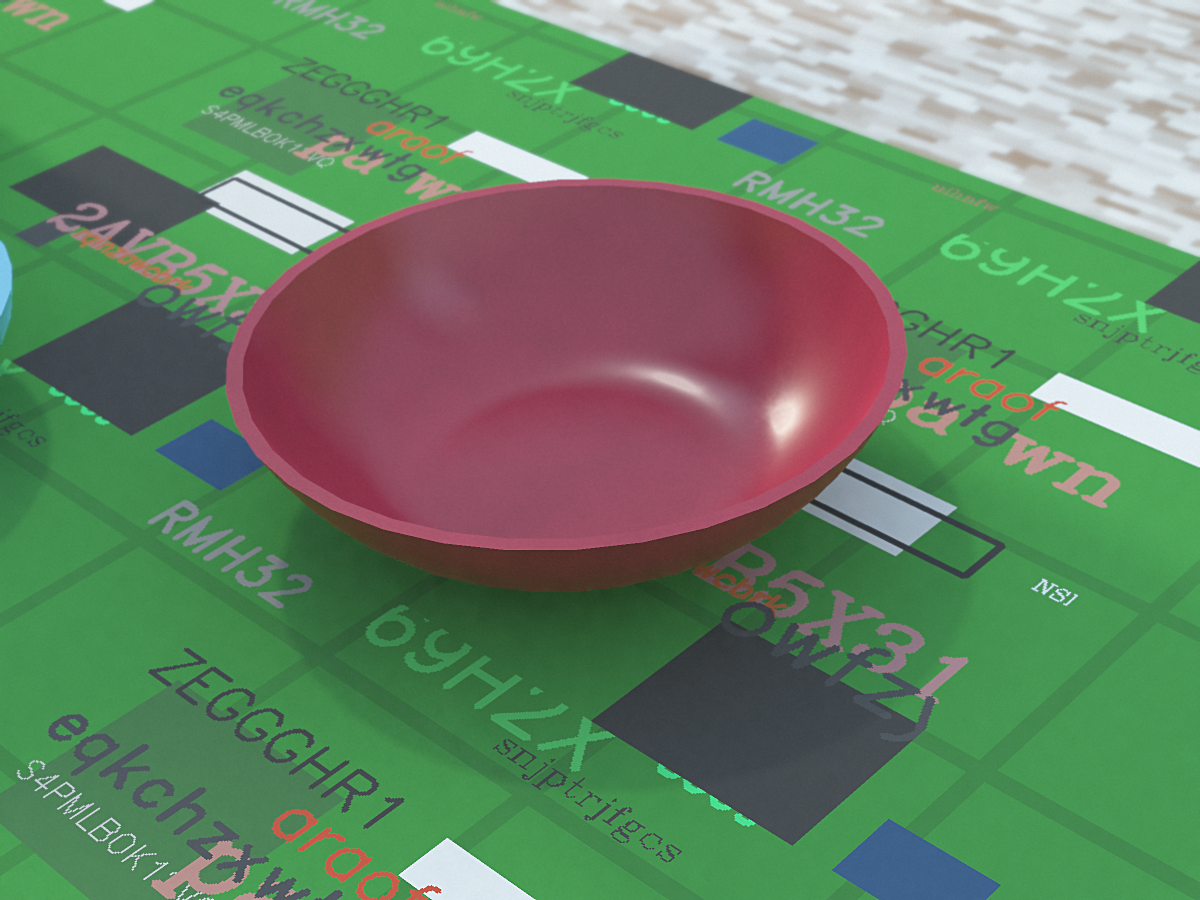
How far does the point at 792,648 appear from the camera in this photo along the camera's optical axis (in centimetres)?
36.3

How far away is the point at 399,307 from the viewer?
42.5cm

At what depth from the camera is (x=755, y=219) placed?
0.422 metres

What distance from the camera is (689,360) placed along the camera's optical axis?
0.425 m

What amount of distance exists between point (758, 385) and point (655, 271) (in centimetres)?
3.6

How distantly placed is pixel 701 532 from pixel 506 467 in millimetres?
73

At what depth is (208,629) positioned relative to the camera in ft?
1.228

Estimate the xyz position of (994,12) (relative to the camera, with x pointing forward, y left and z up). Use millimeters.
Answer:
(2219, -416, 461)

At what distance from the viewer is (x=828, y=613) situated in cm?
37.0

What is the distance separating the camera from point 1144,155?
76.74 inches

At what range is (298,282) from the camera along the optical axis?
40.9 centimetres

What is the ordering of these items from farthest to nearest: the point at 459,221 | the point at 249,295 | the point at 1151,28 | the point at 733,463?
the point at 1151,28, the point at 249,295, the point at 459,221, the point at 733,463

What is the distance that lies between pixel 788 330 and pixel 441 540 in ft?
0.344

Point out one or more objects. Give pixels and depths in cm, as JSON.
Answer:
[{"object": "bowl", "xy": [567, 379], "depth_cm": 42.7}]

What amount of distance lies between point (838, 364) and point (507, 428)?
6.6 centimetres

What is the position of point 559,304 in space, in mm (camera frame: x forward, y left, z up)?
(435, 8, 30)

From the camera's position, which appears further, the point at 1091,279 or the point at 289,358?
the point at 1091,279

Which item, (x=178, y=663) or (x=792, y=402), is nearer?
(x=178, y=663)
